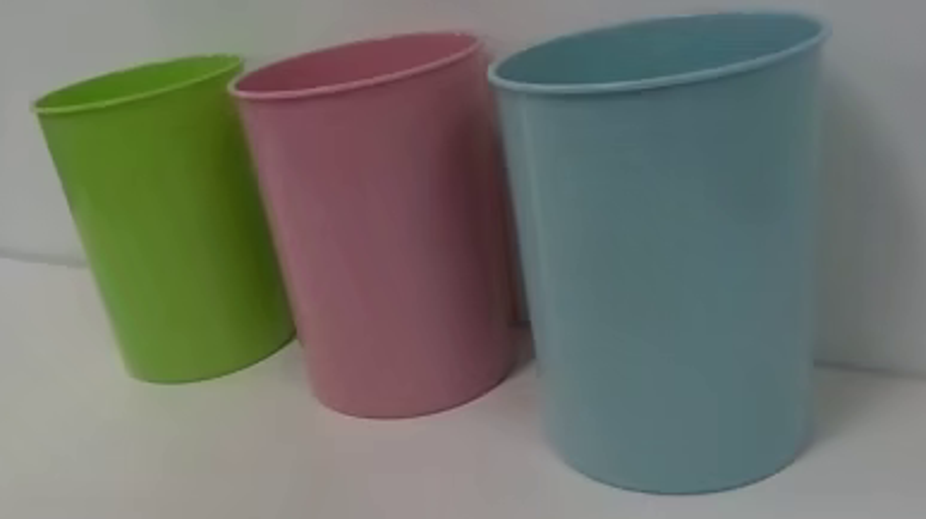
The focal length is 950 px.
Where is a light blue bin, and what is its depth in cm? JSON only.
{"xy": [666, 216], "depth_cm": 43.1}
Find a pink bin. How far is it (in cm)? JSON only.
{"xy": [384, 194], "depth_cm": 55.7}
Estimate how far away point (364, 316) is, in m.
0.595
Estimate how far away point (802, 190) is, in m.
0.446
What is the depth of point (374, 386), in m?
0.617
